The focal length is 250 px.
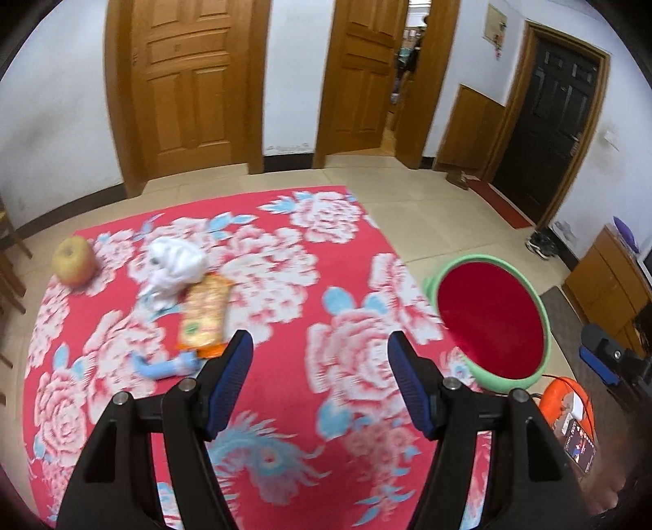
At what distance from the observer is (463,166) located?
6.794ft

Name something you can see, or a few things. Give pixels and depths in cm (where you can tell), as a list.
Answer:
- yellow apple [74,260]
- crumpled white tissue [175,266]: 21.4 cm
- red flowered tablecloth [285,366]: 21.3 cm
- orange snack wrapper [203,316]: 21.2 cm

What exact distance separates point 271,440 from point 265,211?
30.7cm

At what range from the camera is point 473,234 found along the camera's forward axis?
1.411 m

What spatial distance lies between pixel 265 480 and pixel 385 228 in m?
1.291

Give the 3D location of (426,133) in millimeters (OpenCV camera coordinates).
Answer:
(853, -1128, 1734)

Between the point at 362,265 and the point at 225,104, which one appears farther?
the point at 225,104

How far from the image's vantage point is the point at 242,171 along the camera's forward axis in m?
1.567

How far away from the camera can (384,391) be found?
0.206m

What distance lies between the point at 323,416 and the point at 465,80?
2.366 meters

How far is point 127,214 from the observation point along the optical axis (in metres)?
1.175

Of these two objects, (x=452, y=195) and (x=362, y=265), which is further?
(x=452, y=195)

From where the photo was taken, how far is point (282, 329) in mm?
239

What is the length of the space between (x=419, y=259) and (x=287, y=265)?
1020mm

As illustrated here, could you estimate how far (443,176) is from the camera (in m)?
1.988

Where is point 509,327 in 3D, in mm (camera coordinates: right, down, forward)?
(367, 114, 383)

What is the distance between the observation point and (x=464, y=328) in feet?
1.594

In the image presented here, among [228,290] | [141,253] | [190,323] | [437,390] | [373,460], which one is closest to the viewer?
[437,390]
